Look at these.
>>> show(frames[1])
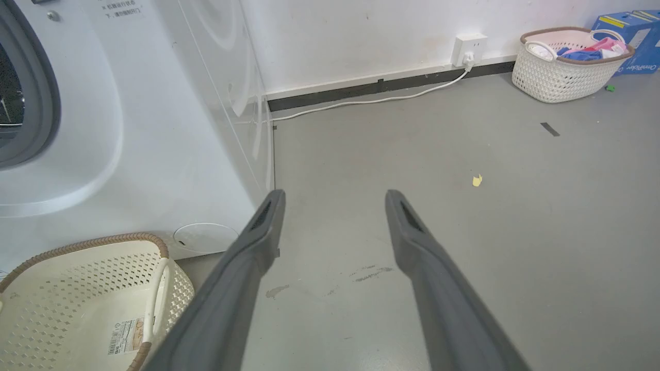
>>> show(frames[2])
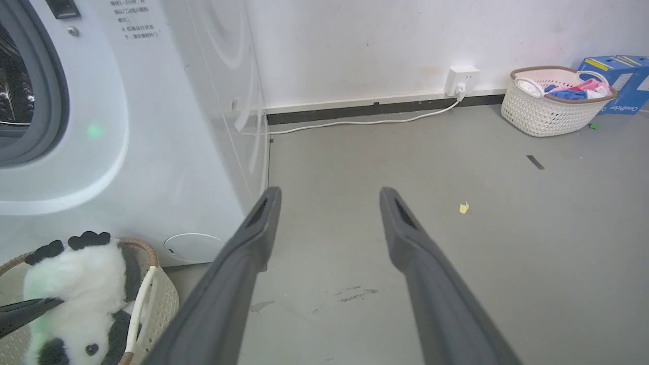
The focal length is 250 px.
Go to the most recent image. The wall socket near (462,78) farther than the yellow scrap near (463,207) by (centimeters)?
21.5 cm
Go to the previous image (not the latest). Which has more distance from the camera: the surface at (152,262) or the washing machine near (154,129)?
the surface at (152,262)
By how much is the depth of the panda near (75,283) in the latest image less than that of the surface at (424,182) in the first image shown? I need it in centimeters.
30.9 cm
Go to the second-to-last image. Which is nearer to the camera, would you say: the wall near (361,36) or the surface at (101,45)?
the surface at (101,45)
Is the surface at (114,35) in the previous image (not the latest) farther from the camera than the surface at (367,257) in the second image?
no
